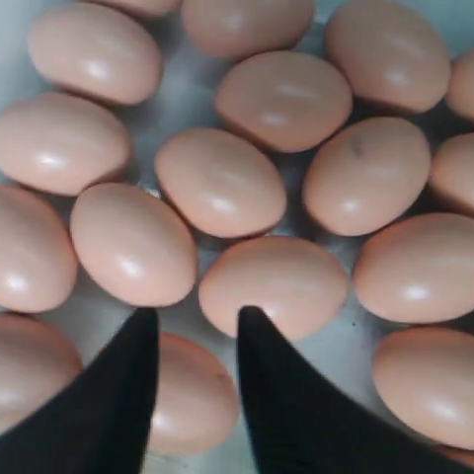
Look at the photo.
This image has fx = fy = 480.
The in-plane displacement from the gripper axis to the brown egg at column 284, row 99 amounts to 35 mm to the right and 47 mm up.
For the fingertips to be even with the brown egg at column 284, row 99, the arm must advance 96 mm.
